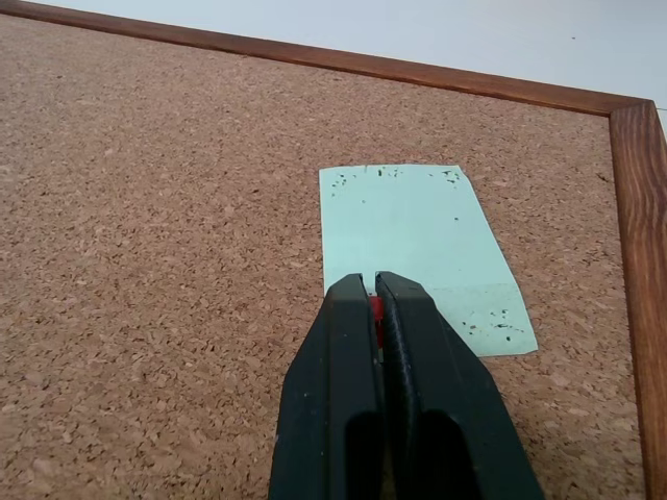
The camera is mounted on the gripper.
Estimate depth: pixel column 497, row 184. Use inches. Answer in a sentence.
Relative to the camera, pixel column 497, row 184 sits at a depth of 5.5 inches.
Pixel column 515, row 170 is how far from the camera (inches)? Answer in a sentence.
The depth of pixel column 515, row 170 is 5.7 inches.
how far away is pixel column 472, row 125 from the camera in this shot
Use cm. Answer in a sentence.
The depth of pixel column 472, row 125 is 16.5 centimetres.
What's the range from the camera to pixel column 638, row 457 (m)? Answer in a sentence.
From the lens, pixel column 638, row 457 is about 0.081 metres away.
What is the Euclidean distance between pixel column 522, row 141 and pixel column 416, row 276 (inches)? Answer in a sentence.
The distance of pixel column 522, row 141 from pixel column 416, row 276 is about 3.3 inches.
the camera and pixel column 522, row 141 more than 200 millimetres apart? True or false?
False.
